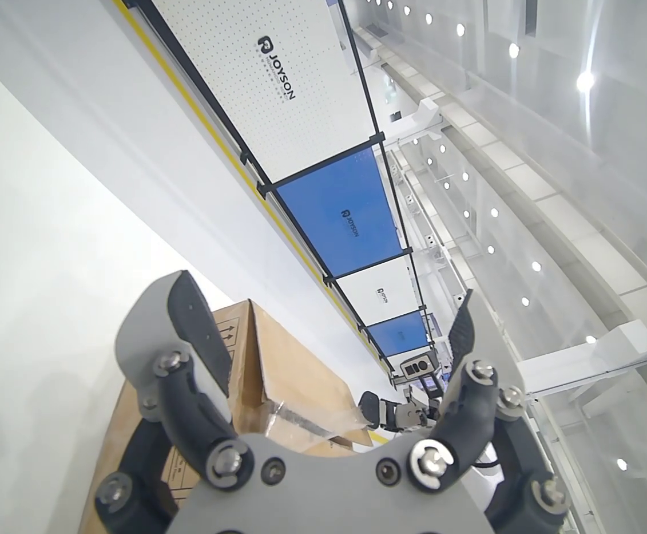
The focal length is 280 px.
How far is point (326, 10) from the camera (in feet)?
5.572

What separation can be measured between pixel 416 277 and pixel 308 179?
2.137 m

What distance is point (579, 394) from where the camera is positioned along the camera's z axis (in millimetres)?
7335

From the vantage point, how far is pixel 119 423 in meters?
0.270

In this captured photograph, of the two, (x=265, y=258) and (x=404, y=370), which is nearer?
(x=404, y=370)

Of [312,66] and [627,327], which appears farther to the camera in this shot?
[627,327]

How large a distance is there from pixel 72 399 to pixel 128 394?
5.1cm

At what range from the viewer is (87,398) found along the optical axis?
0.861 ft

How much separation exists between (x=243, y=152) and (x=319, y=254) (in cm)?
142.3

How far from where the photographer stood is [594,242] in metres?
7.072

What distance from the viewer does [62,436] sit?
0.231 m

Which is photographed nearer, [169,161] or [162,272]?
[162,272]

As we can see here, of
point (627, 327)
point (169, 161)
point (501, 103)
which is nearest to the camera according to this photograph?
point (169, 161)

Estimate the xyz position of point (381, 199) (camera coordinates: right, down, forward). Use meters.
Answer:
(0.594, -0.689, 2.809)

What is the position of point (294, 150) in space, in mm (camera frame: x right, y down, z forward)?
(-244, -986, 2346)

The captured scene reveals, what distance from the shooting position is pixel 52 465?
0.707 ft

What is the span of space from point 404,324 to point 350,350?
1451 millimetres

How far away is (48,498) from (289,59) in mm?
2321

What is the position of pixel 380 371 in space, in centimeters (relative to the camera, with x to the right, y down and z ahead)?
(115.0, 208.7, 533.8)

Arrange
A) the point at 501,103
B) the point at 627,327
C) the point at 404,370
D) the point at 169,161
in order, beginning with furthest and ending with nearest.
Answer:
the point at 501,103, the point at 627,327, the point at 169,161, the point at 404,370

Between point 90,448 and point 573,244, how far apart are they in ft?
33.264

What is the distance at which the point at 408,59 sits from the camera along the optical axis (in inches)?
381.38

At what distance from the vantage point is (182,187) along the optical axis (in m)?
1.556
